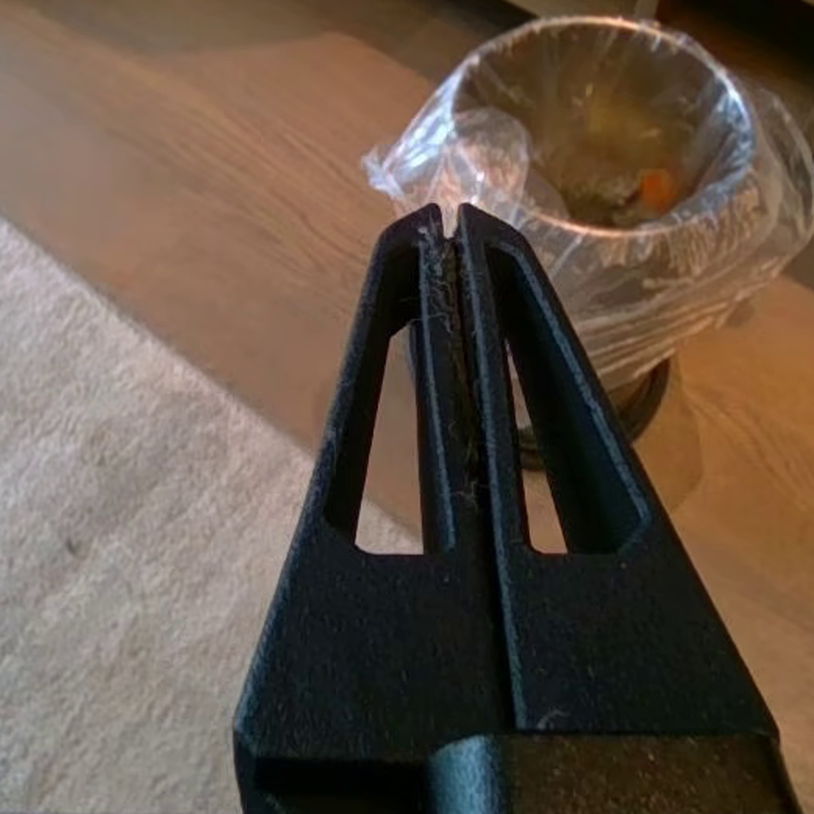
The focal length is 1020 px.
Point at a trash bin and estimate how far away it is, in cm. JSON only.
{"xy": [602, 174], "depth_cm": 82.0}
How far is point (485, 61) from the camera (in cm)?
70.5
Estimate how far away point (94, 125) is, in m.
1.10
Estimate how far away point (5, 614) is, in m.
0.80
